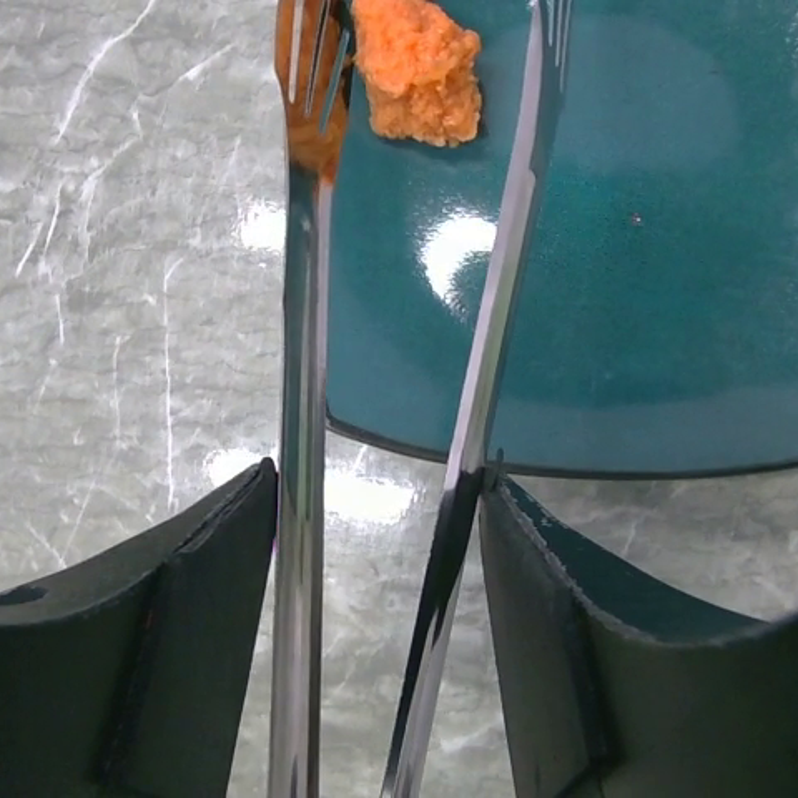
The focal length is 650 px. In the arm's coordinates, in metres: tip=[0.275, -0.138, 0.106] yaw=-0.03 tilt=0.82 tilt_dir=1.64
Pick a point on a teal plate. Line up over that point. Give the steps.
Teal plate: at (689, 336)
Where the gripper would land: (412, 439)
Gap right in the picture ≈ 0.092 m
Gap up in the picture ≈ 0.037 m
Picture right, in the arm's axes = (cos(yaw), sin(yaw)) = (cos(-0.03), sin(-0.03)) = (1.000, -0.030)
Picture up, in the arm's axes = (-sin(yaw), cos(yaw)) = (0.030, 1.000)
Move = gap right × picture right + gap up × picture up = 0.092 × (1.000, -0.030) + 0.037 × (0.030, 1.000) = (0.093, 0.034) m
Goal = tip + move = (0.275, -0.138) + (0.093, 0.034) = (0.368, -0.104) m
Distance to move = √(0.093² + 0.034²) = 0.099 m
Already lined up (within 0.02 m)? 0.099 ≥ 0.02, so no
